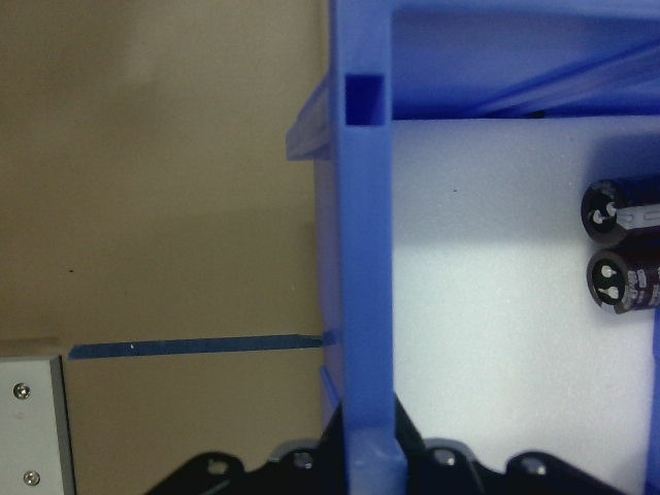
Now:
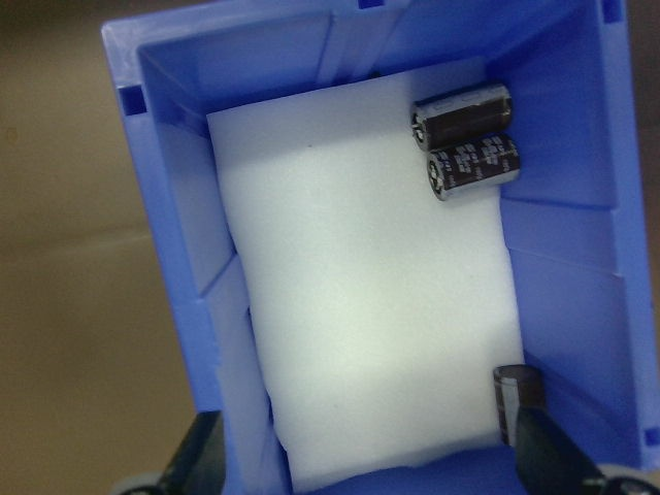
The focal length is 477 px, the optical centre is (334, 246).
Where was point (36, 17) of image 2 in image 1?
out of view
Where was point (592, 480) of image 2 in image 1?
on the gripper
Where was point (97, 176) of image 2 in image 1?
out of view
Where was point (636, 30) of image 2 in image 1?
out of view
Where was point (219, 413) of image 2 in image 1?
on the gripper
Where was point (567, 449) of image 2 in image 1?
on the gripper
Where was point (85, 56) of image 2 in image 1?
out of view
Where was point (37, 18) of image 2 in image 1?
out of view
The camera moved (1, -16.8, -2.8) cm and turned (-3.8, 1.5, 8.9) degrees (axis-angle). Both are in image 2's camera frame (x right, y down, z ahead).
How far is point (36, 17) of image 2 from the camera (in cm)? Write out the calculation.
Same point in image 1: out of view, so can't triangulate
Depth by eye ≈ 29.6 cm
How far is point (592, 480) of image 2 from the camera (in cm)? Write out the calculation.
Same point in image 1: it moves with the camera, so can't triangulate
Depth by eye ≈ 10.7 cm
